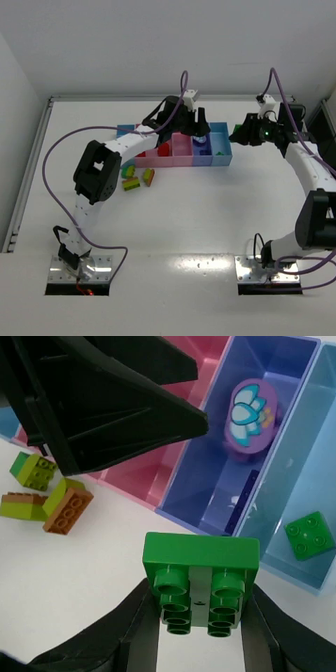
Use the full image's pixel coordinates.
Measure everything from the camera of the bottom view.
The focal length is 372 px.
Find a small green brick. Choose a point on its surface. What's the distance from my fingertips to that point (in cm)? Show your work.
Where the fingertips would meet: at (199, 591), depth ~ 14.9 cm
Small green brick: at (309, 536), depth ~ 30.1 cm
Forward = object depth - fingertip depth = 30.1 - 14.9 = 15.2 cm
Right of the fingertips ~ 8.7 cm
Down from the fingertips ~ -2.3 cm
Distance = sqrt(forward**2 + right**2 + down**2) = sqrt(15.2**2 + 8.7**2 + (-2.3)**2) = 17.7 cm
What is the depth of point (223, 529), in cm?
35.8
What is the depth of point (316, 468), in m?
0.32
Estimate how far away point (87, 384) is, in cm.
18.0
